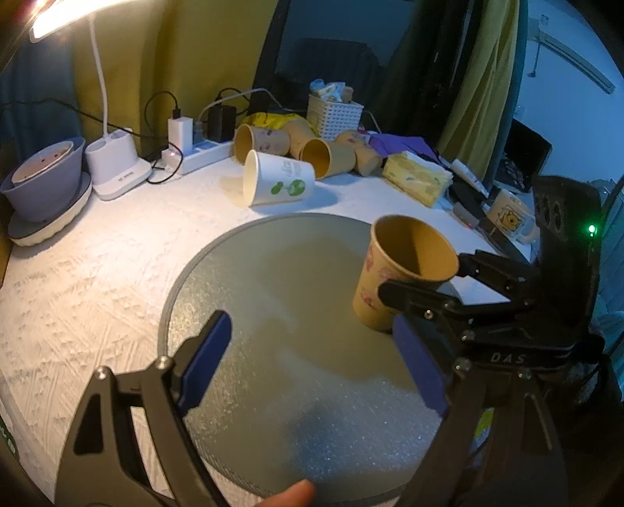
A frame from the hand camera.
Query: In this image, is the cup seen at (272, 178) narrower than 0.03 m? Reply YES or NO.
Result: NO
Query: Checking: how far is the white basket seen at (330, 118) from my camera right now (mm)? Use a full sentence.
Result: The camera sees the white basket seen at (330, 118) at a depth of 454 mm.
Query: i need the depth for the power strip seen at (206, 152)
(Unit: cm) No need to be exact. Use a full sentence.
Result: From the viewpoint of this photo, the power strip seen at (206, 152) is 36 cm away.
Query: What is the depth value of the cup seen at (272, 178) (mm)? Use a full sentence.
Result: Relative to the camera, the cup seen at (272, 178) sits at a depth of 274 mm.
